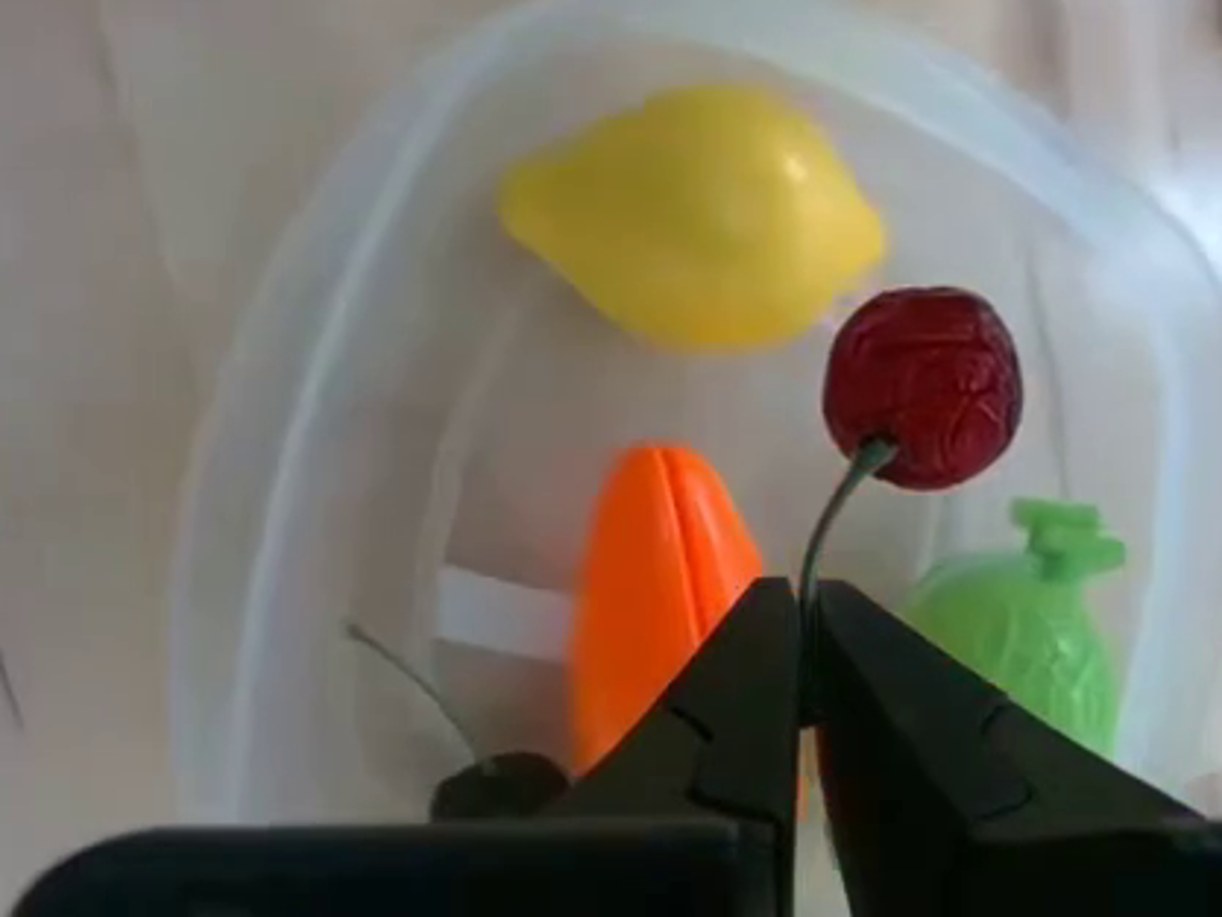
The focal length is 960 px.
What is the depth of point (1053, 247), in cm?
23.0
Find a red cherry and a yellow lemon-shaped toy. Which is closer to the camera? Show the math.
Red cherry: pixel (924, 388), depth ~ 11.4 cm
Yellow lemon-shaped toy: pixel (695, 212), depth ~ 14.5 cm
Compare the depths: 11.4 < 14.5
Answer: red cherry
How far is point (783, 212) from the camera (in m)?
0.15
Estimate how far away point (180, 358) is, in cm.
15.3
